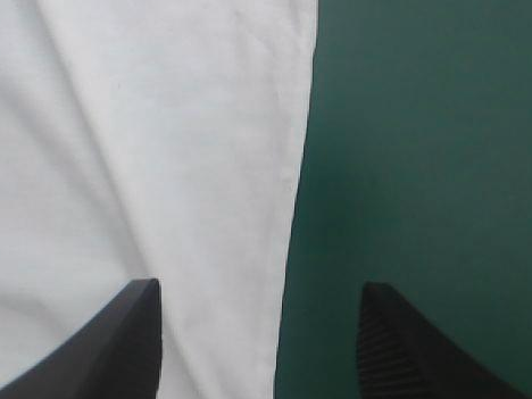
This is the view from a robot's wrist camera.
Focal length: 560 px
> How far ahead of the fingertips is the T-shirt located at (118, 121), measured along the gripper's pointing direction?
~15.2cm
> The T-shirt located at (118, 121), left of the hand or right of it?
left
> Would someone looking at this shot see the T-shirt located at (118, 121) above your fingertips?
yes
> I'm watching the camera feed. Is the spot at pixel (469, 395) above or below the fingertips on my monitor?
below
